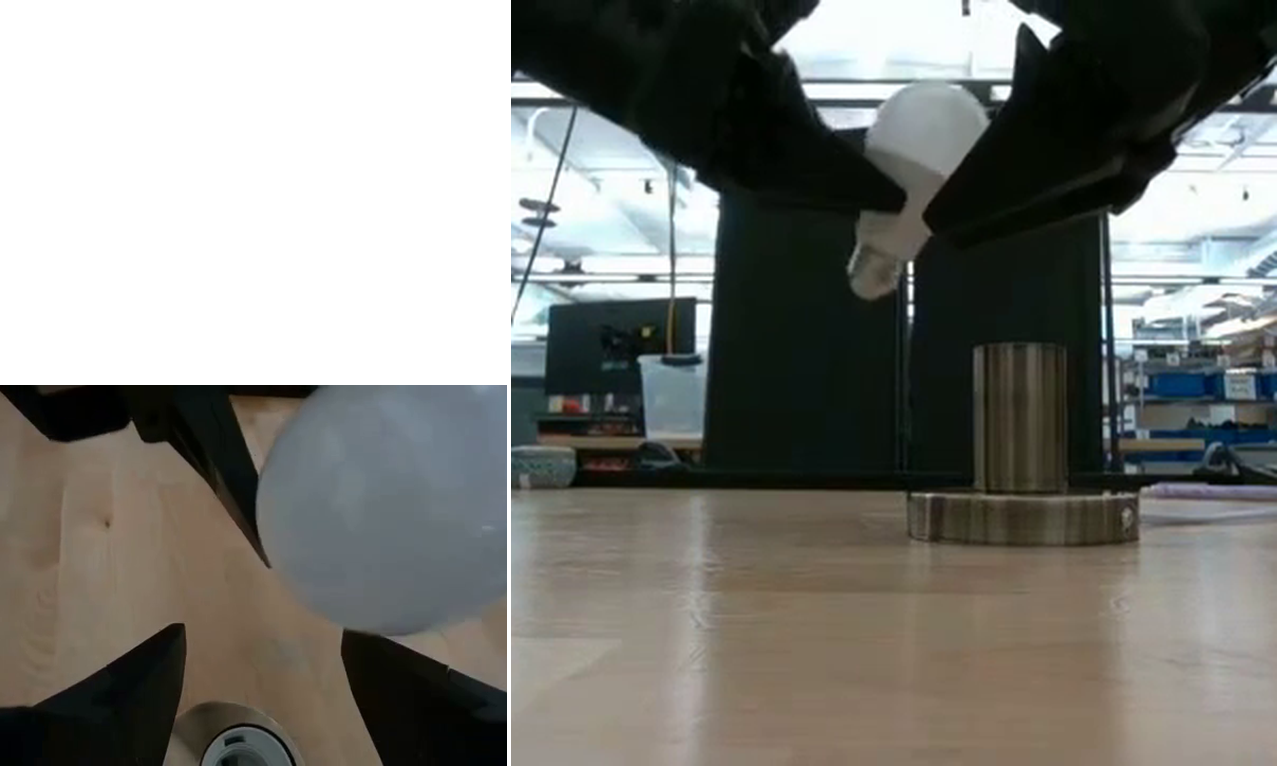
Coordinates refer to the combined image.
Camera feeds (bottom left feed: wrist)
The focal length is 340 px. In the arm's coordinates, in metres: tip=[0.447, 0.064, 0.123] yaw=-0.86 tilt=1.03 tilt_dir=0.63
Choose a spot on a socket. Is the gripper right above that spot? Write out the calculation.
Socket: at (233, 746)
Where the gripper would land: (218, 737)
Error right in the picture ≈ -0.002 m
Error up in the picture ≈ -0.021 m
Picture right, in the arm's axes = (cos(yaw), sin(yaw)) = (cos(-0.86), sin(-0.86)) = (0.652, -0.758)
Picture up, in the arm's axes = (-sin(yaw), cos(yaw)) = (0.758, 0.652)
Move = error right × picture right + error up × picture up = -0.002 × (0.652, -0.758) + (-0.021) × (0.758, 0.652) = (-0.017, -0.012) m
Goal = tip + move = (0.447, 0.064) + (-0.017, -0.012) = (0.430, 0.052) m
Length of the move = √((-0.017)² + (-0.012)²) = 0.021 m
Lined up (within 0.02 m)? 0.021 ≥ 0.02, so no
